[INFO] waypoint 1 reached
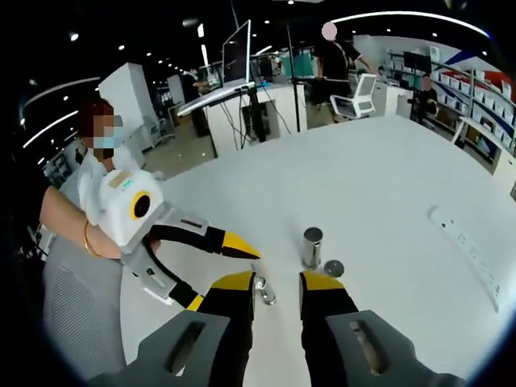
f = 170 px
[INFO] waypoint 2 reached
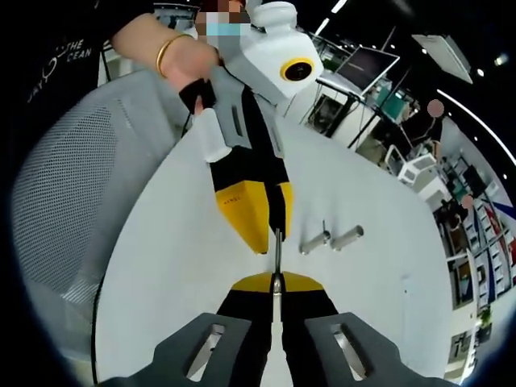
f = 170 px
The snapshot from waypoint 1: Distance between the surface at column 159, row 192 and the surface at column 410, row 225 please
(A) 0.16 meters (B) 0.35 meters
B
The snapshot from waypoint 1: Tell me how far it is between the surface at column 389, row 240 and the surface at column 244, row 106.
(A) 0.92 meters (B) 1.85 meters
B
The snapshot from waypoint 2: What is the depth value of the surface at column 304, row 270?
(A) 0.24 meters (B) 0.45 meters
A
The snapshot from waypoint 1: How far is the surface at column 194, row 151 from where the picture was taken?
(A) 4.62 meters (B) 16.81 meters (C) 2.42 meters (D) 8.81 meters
C
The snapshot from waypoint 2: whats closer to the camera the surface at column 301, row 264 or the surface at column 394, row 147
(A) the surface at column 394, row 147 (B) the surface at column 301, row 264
B
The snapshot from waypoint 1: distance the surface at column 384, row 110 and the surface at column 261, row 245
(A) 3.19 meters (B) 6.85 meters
A
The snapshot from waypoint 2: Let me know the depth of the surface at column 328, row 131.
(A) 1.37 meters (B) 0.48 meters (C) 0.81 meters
C
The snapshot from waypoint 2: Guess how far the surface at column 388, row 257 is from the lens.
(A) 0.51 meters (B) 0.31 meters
B
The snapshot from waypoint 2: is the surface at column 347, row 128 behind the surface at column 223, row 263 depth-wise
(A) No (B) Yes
B
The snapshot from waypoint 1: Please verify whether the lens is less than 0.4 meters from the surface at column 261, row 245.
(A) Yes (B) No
A
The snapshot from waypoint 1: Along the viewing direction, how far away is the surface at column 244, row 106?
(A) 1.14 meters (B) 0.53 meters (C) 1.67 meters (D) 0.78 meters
C
